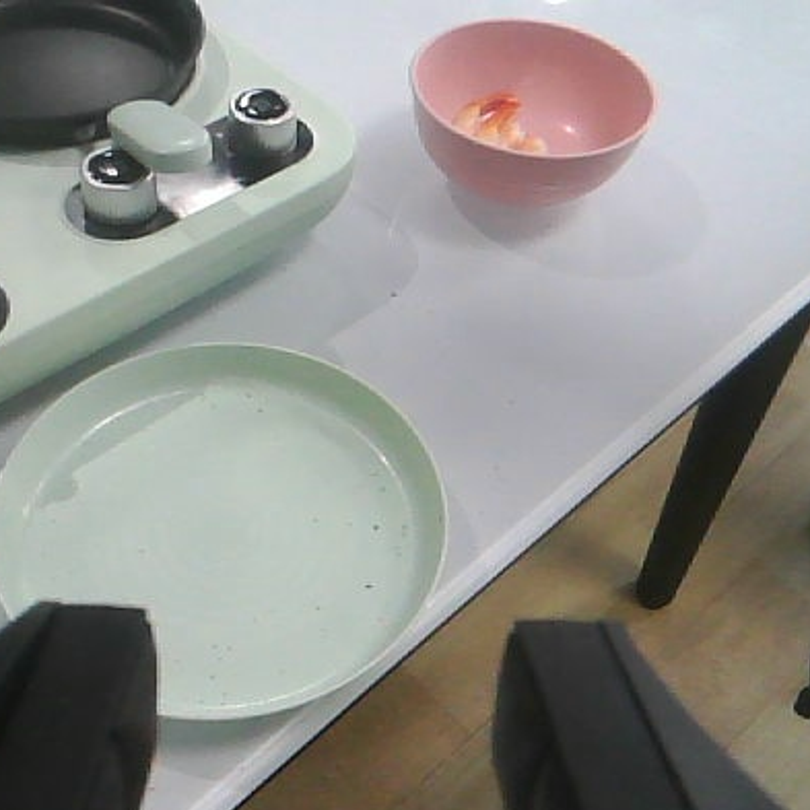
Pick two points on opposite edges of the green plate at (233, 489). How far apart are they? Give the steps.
Real span ≈ 18.1 cm
Edge pixels: (49, 407), (396, 637)
Span in pixels = √((396 - 49)² + (637 - 407)²) = 416 px
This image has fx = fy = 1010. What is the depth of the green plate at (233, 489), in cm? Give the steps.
Distance from the camera = focal length · real span / span in pixels = 1010 · 18.1 / 416 = 43.9 cm
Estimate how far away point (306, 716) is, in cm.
38.1
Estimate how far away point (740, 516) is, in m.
1.421
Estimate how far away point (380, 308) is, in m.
0.525
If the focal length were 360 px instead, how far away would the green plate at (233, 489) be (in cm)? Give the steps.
Distance from the camera = focal length · real span / span in pixels = 360 · 18.1 / 416 = 15.7 cm
